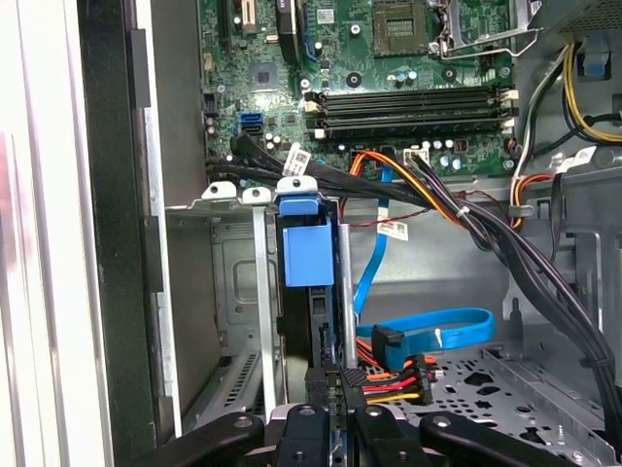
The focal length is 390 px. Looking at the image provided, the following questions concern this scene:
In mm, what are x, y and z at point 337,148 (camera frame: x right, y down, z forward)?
(23, -70, 302)

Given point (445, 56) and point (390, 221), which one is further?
point (445, 56)

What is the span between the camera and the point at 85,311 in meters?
0.34

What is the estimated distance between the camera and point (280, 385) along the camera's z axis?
177 millimetres

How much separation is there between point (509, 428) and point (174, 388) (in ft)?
0.59

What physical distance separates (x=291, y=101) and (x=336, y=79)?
1.59 inches

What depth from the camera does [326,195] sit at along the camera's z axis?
0.25 m

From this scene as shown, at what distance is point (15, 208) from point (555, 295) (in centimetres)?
42.1

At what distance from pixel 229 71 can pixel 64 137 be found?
6.23 inches

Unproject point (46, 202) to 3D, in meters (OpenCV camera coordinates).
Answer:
(-0.230, -0.031, 0.334)

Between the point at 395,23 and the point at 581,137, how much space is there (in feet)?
0.53

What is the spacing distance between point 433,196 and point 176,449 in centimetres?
21.1

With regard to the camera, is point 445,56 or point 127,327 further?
point 445,56

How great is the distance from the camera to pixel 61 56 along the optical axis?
0.33 m

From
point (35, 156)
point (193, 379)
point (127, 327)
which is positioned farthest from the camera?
point (35, 156)

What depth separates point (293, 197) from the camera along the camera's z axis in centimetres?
16.8

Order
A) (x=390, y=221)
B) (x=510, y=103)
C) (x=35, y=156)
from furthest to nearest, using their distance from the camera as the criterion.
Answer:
(x=35, y=156) → (x=510, y=103) → (x=390, y=221)

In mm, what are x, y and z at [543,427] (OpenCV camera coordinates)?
(130, 105, 211)

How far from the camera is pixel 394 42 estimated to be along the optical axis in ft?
0.99

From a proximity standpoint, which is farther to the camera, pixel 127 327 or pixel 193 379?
pixel 193 379

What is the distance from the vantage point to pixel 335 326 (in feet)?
0.59

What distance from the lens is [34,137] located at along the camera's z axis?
33.3 centimetres

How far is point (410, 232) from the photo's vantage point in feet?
1.07
